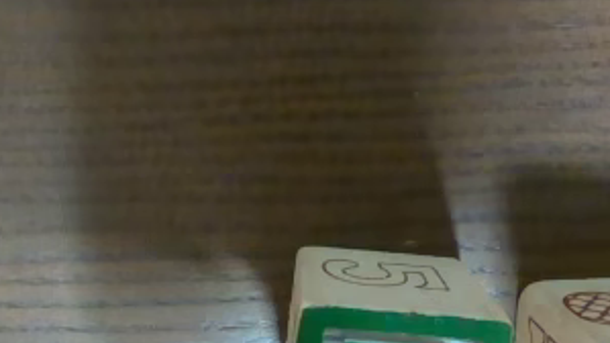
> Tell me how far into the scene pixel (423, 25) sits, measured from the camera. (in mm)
About 116 mm
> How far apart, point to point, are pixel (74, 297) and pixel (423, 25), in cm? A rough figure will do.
About 8 cm
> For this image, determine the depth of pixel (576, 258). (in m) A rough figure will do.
About 0.12 m
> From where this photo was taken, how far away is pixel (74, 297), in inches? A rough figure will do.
About 5 in
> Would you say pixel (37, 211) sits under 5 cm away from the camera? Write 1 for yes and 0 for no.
0
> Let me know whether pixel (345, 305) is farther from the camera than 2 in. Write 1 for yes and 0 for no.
1
